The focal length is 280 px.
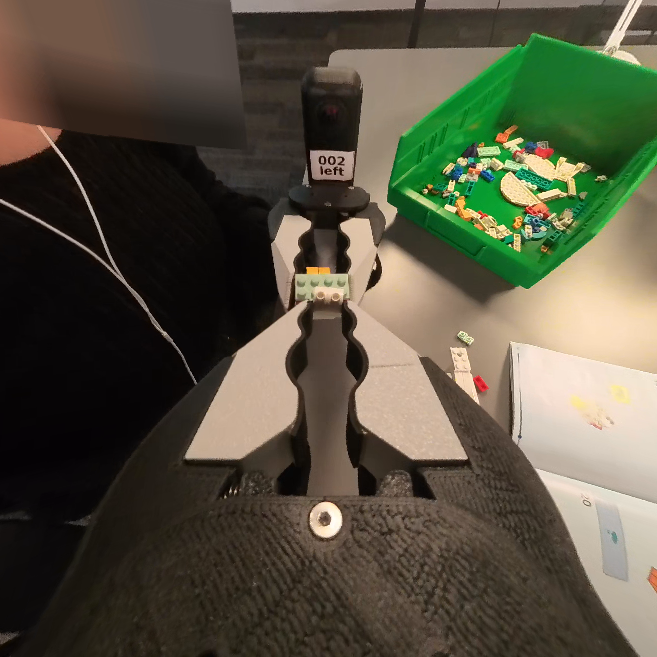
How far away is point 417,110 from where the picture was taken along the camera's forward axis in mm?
483

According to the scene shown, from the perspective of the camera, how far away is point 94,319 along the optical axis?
21.3cm

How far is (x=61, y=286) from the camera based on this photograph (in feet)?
0.648

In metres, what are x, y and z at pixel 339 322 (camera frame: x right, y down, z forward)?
(0.014, -0.008, 0.331)

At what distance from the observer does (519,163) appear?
40.7 centimetres

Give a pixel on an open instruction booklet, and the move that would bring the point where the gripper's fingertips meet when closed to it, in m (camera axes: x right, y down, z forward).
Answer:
[583,426], offset (0.242, 0.107, 0.108)

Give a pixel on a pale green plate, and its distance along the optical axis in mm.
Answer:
(465, 337), 310 mm

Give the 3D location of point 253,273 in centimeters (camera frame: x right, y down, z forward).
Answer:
(-9.8, -7.2, 36.0)

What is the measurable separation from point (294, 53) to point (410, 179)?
2.407 metres

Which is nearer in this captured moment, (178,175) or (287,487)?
(287,487)

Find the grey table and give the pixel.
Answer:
[444,277]

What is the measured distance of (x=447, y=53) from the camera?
21.61 inches

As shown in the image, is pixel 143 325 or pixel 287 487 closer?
pixel 143 325

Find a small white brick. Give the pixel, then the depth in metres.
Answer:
(327, 295), 0.154 metres

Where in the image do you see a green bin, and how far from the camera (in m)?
(533, 170), 0.399 m

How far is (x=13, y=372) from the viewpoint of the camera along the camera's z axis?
0.185 metres

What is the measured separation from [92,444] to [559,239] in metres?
0.539

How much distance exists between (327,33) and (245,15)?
0.730 meters

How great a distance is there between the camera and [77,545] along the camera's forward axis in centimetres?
32.2

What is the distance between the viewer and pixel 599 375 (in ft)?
0.939

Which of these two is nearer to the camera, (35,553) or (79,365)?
(79,365)

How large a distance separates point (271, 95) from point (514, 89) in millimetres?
1922

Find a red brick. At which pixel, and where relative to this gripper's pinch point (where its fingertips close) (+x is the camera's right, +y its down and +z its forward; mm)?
[480, 383], offset (160, 71, 135)
